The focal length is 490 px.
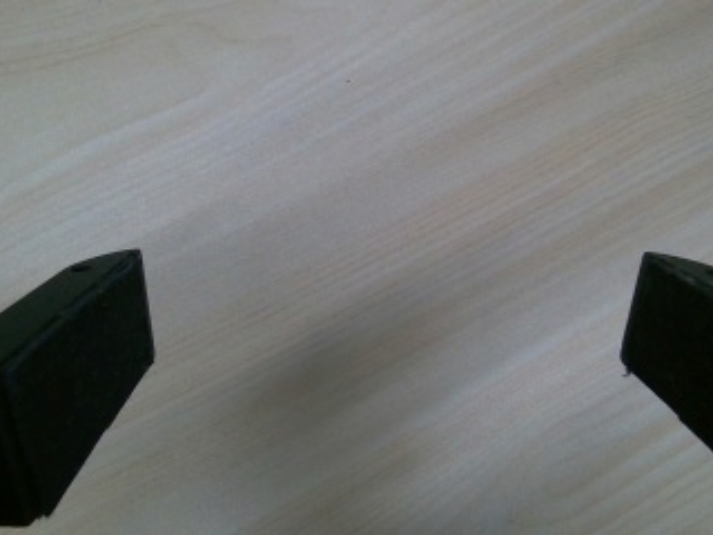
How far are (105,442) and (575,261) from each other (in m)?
0.151

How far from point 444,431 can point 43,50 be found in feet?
0.568

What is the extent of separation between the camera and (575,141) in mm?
162

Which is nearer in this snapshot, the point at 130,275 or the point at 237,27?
the point at 130,275

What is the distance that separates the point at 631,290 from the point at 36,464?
161 mm

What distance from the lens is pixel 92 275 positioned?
8.2 centimetres

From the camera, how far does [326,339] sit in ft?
0.474

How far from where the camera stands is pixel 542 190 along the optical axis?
158mm

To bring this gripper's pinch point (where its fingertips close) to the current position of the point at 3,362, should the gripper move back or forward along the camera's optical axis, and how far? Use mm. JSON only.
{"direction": "back", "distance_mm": 53}

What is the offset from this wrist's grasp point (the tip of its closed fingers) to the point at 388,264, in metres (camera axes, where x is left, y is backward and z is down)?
(-0.001, -0.038, -0.003)

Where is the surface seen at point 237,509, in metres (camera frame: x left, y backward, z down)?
(0.033, -0.134, 0.068)

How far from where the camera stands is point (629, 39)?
171mm

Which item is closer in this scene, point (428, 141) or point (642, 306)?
point (642, 306)

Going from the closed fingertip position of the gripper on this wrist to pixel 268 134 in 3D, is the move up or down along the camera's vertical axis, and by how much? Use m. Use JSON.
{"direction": "up", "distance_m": 0.044}

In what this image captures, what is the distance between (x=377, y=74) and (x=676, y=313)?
118 millimetres

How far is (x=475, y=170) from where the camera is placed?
0.158 m

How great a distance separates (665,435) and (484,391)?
0.190ft

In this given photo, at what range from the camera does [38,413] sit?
64 mm

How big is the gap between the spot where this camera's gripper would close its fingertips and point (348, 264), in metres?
0.039

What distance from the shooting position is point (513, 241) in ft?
0.507

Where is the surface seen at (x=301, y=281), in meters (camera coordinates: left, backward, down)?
(0.017, -0.147, 0.004)

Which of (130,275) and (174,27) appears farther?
(174,27)

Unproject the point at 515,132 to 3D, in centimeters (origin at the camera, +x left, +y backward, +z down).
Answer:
(-5.3, -16.1, -4.5)

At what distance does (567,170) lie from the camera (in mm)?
160

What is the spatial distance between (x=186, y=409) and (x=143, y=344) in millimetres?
52
